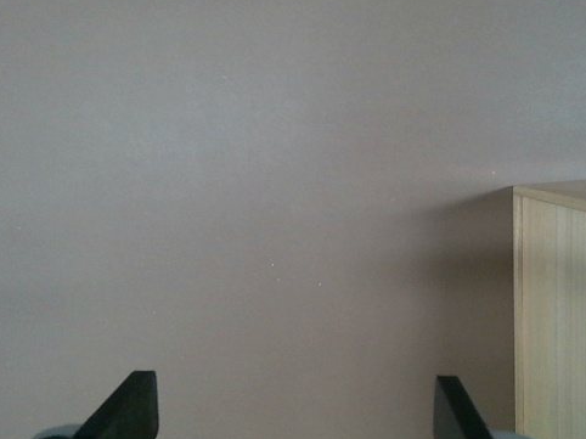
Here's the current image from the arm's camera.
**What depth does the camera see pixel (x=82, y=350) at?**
Looks like 67 cm.

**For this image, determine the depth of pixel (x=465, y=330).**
Pixel (x=465, y=330) sits about 60 cm away.

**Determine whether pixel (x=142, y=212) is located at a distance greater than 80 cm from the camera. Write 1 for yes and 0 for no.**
0

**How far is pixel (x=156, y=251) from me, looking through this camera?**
That's 64 cm.

